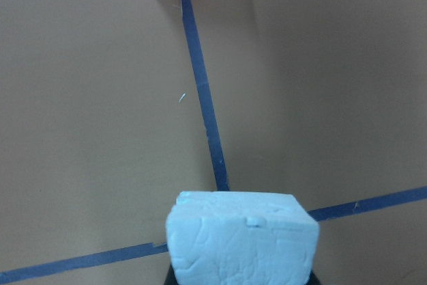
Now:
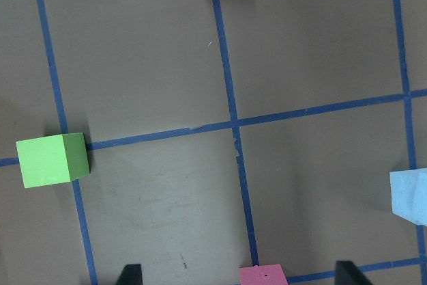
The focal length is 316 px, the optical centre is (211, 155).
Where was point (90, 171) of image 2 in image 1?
out of view
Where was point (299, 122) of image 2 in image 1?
[346, 226]
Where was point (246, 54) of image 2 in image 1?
[246, 111]
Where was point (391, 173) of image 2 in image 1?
out of view
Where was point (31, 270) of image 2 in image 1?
out of view
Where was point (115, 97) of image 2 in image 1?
[21, 194]
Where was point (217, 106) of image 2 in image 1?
hidden
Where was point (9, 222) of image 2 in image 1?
out of view
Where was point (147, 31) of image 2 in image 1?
[73, 79]
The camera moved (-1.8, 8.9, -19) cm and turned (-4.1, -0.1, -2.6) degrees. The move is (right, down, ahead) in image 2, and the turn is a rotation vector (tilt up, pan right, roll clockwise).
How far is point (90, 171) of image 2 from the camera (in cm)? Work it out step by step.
Match in image 1: out of view, so can't triangulate
Depth: about 45.6 cm
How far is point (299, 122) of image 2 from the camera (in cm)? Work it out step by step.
Match in image 1: (346, 226)
Lens distortion: small
With the camera's turn undone = (346, 226) rotated by (4.1, 0.1, 2.6) degrees = (342, 209)
Parallax in y = 209 - 122 = 87 px
Pixels from centre = 209 - 155 = 54 px
Depth = (focal length * move down - pixels from centre * move ahead) / parallax = (316 * 8.9 - 54 * (-19)) / 87 = (2812.4 - (-1026)) / 87 = 3838.4 / 87 = 44.1 cm
